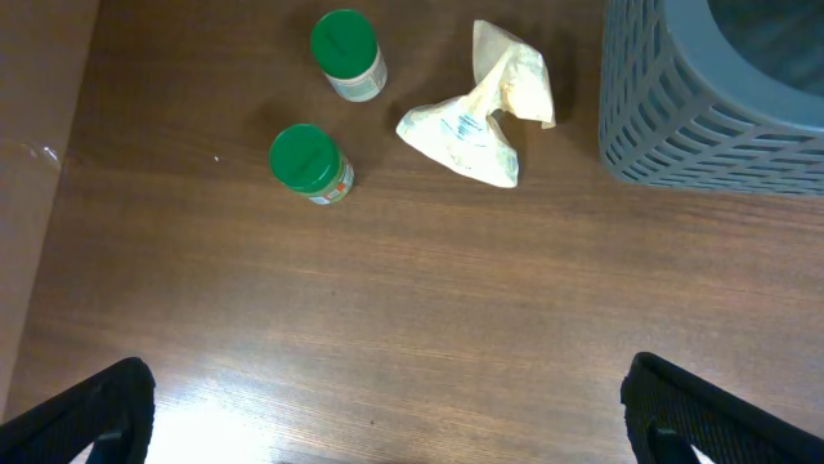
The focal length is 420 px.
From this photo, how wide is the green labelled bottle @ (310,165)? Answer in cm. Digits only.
6.2

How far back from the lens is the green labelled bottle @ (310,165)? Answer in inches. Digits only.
16.2

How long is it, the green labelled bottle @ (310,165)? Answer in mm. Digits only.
91

